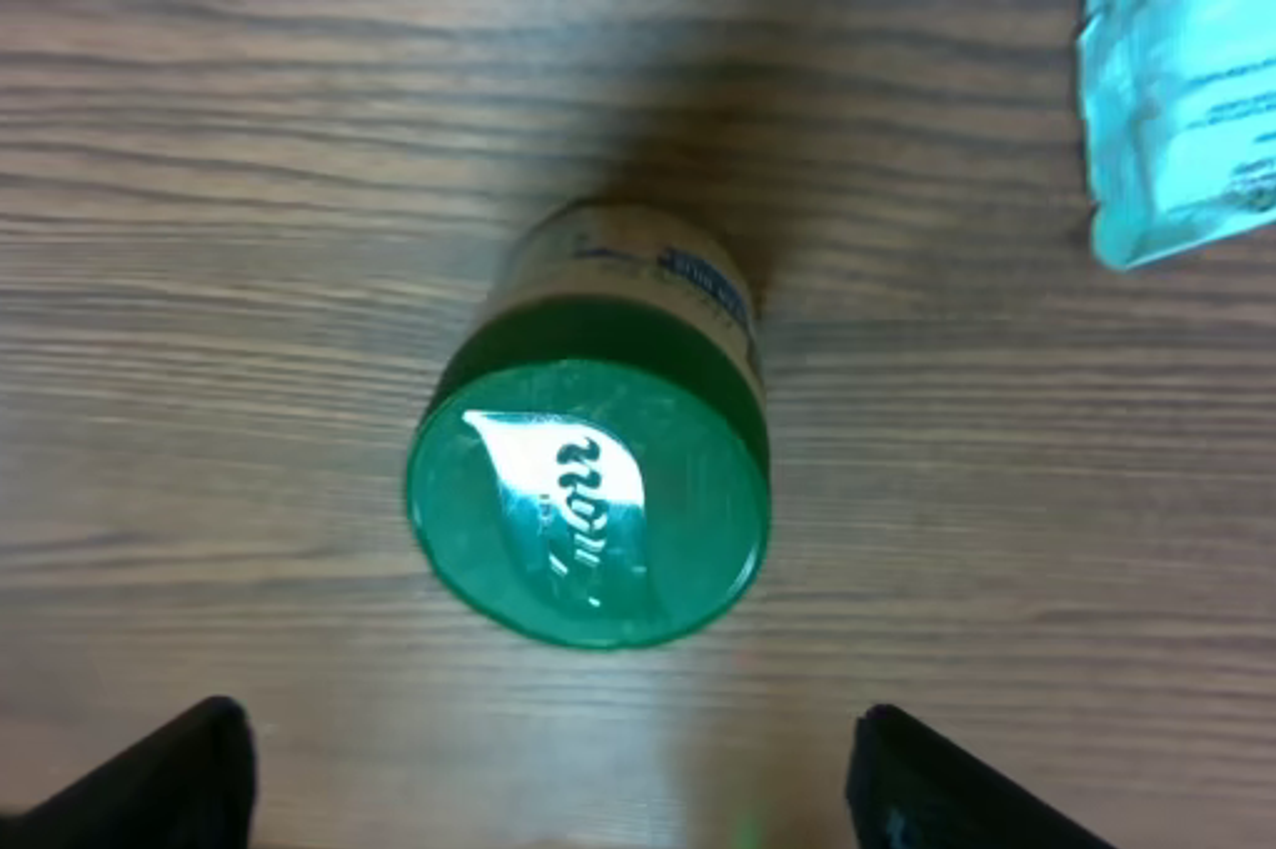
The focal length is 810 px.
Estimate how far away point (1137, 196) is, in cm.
16.5
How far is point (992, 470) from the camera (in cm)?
22.1
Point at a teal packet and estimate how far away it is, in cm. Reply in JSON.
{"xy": [1219, 78], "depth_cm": 14.8}
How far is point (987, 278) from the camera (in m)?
0.193
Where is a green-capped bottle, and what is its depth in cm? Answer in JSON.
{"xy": [585, 473], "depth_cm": 13.7}
